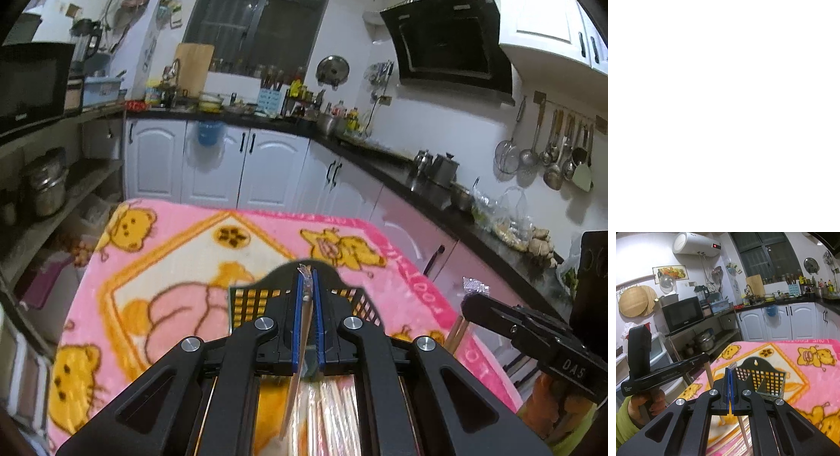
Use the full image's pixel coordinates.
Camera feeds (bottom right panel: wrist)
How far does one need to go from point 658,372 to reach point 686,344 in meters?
1.22

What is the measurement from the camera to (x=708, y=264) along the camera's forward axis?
1622 mm

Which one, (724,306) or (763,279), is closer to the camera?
(724,306)

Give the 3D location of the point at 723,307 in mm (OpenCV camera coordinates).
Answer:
(-70, -547, 1534)

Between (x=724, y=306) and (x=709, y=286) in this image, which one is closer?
(x=724, y=306)

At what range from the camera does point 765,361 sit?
0.881ft

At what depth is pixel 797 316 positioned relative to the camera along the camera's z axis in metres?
1.20

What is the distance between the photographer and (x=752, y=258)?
166.2 cm

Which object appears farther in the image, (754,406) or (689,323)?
(689,323)

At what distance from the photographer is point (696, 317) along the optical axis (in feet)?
3.34

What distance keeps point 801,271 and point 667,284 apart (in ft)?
7.05

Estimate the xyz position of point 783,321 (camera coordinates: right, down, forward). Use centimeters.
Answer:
(80.5, -33.0, 135.7)

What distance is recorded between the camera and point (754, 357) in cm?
28.7

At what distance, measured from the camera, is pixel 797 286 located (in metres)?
1.36

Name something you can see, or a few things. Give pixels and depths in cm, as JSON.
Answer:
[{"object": "microwave", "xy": [684, 314], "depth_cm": 92.2}, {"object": "dark green slotted utensil basket", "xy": [766, 379], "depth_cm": 28.5}]

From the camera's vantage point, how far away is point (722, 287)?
1.85 meters

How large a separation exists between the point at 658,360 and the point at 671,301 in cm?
55.7

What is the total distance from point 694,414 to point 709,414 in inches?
0.46
